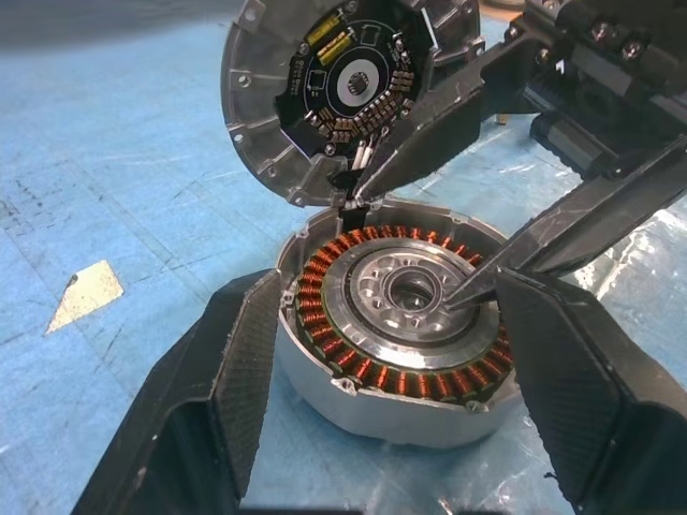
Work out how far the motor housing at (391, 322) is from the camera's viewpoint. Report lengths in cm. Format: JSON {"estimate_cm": 13.0}
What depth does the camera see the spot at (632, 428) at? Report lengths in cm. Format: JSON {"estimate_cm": 6.0}
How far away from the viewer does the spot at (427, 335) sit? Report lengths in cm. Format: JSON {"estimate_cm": 12.8}
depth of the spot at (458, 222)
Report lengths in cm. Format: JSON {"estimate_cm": 16.5}
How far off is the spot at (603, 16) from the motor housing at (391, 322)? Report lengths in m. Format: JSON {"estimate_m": 0.101}
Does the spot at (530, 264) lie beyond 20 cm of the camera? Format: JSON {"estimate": false}
